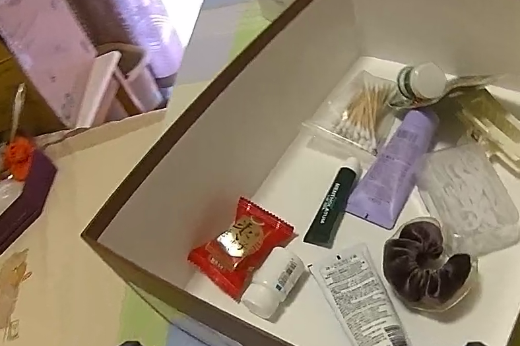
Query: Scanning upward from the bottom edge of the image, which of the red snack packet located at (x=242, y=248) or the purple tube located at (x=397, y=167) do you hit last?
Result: The purple tube
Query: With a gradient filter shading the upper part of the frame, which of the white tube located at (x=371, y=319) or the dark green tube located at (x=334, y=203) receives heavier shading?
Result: The dark green tube
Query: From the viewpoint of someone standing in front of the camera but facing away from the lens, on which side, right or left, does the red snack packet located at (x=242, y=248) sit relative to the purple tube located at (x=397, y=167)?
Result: Left
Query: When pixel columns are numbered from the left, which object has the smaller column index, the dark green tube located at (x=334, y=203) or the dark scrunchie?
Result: The dark green tube
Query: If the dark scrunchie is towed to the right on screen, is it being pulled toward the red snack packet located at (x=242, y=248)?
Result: No
